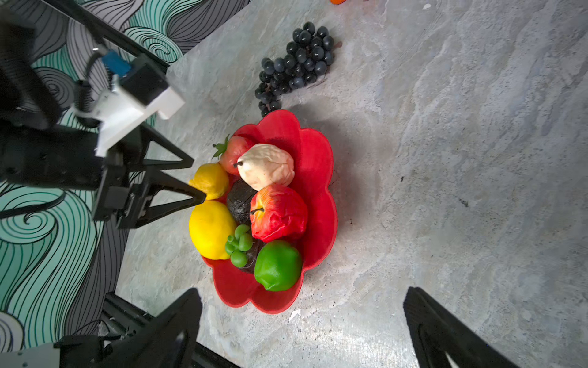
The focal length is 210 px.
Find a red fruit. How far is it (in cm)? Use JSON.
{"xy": [278, 217], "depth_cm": 23.8}
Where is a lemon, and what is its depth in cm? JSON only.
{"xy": [211, 225], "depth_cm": 29.0}
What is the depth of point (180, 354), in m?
0.083
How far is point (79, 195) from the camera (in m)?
0.579
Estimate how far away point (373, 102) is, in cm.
27.7
